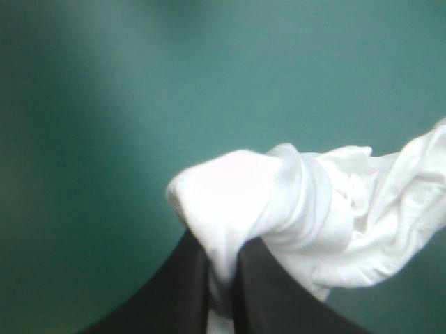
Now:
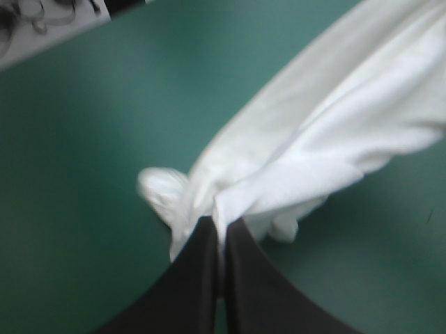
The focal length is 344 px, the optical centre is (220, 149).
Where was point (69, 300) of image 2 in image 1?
[56, 211]
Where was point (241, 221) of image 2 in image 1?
on the gripper
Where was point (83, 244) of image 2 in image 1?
[73, 162]
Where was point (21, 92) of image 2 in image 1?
[16, 12]
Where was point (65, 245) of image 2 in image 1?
[55, 162]
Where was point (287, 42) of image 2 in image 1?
out of view
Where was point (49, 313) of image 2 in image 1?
[35, 221]
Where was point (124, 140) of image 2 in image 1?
[118, 69]
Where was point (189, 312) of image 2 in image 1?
on the gripper
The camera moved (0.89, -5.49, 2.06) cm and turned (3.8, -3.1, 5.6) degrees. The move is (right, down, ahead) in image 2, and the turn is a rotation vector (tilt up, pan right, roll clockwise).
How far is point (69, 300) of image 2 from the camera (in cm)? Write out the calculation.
Match in image 1: (56, 211)
Lens distortion: small
Without the rotation = (56, 211) rotated by (-3.8, 3.1, -5.6) degrees = (84, 248)
Shift in y = 248 - 300 = -52 px
Pixels from centre = 248 - 149 = 99 px
Depth = (focal length * move down - pixels from centre * move ahead) / shift = (344 * (-5.49) - 99 * 2.06) / (-52) = (-1888.56 - 203.94) / (-52) = -2092.5 / (-52) = 40.2 cm
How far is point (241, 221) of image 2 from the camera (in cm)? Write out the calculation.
Match in image 1: it moves with the camera, so can't triangulate
Depth by eye ≈ 11.0 cm
